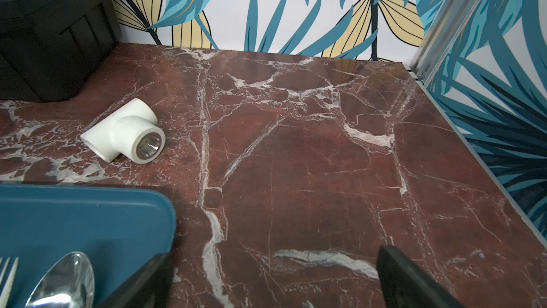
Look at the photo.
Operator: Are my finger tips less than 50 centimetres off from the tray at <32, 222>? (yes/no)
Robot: yes
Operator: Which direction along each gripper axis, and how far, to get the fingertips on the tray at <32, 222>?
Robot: 19.8 centimetres left, then 5.0 centimetres down, then 6.2 centimetres forward
